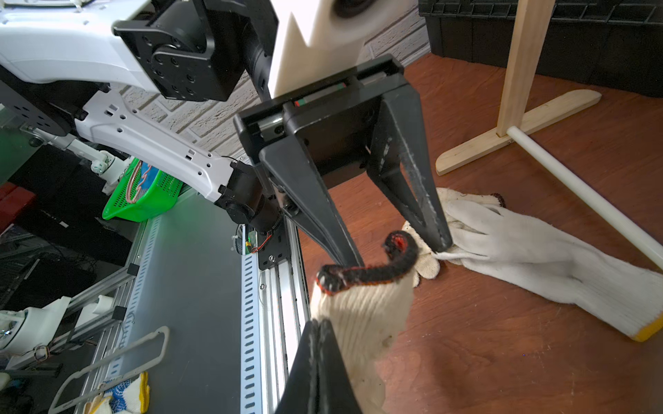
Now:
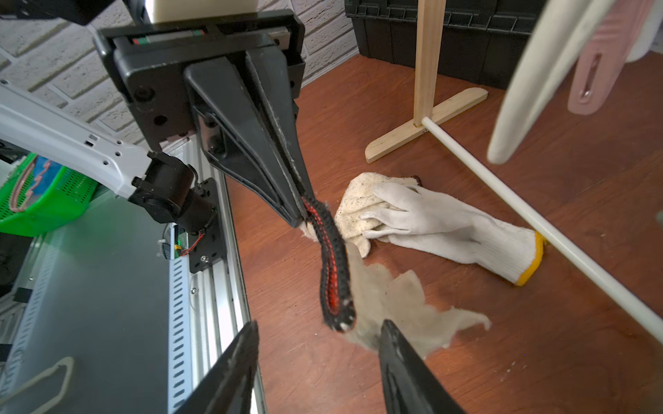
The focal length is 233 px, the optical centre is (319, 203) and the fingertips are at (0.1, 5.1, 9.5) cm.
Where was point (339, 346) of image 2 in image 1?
[402, 367]
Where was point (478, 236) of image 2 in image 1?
[580, 273]
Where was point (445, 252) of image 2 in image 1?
[533, 285]
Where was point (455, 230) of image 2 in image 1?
[549, 262]
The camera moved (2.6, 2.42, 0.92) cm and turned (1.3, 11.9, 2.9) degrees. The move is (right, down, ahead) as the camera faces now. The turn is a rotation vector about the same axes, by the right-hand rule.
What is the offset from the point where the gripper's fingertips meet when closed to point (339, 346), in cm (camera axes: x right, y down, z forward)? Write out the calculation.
In image 1: (402, 367)
Lens distortion: small
Corrected for the turn = (402, 367) rotated by (-1.3, -11.9, -2.9) degrees = (359, 363)
Parallax in x = 359 - 339 = 20 px
Pixels from centre = 359 - 319 = 40 px
Depth = (focal length * move right - pixels from centre * move ahead) / parallax = (233 * 2.6 - 40 * 0.92) / 20 = (605.8 - 36.8) / 20 = 569 / 20 = 28.4 cm
Right of the camera: about 2.5 cm
Down from the camera: about 16.4 cm
From the fingertips = (right, down, depth) - fingertips = (2.5, 16.4, 28.4) - (0.1, 5.1, 9.5) = (2.4, 11.3, 18.9) cm
Is that point where the fingertips would close? no
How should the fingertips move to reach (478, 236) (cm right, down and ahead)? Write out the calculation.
In image 1: (580, 273)
Lens distortion: small, but non-square pixels can throw off triangulation
Estimated depth: about 28.3 cm
Right of the camera: about 19.4 cm
Down from the camera: about 3.7 cm
From the fingertips = (right, down, depth) - fingertips = (19.4, 3.7, 28.3) - (0.1, 5.1, 9.5) = (19.3, -1.4, 18.8) cm
Is that point where the fingertips would close? no
